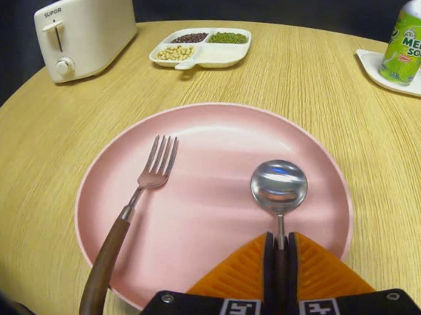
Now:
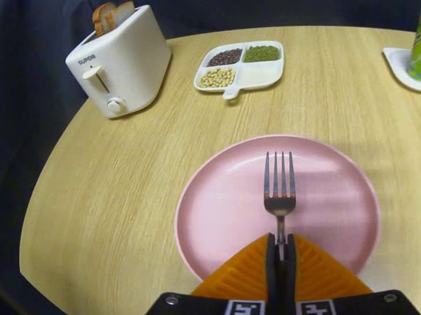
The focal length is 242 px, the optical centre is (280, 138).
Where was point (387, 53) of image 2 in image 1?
[360, 54]
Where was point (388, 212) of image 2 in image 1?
[360, 208]
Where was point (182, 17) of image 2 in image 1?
[158, 5]
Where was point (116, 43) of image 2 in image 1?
[85, 1]
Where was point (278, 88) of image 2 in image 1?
[238, 69]
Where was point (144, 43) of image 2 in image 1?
[112, 9]
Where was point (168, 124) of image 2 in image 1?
[110, 92]
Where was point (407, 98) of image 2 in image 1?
[378, 95]
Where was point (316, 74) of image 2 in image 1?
[282, 62]
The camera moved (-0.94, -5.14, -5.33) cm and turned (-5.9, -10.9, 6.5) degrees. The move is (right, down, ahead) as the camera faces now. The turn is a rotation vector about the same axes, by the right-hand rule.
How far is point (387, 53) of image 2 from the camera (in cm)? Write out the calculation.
Match in image 1: (360, 54)
Lens distortion: too large to triangulate
Depth by eye ≈ 41.4 cm
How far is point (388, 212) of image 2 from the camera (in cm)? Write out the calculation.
Match in image 1: (360, 208)
Lens distortion: too large to triangulate
Depth by eye ≈ 23.1 cm
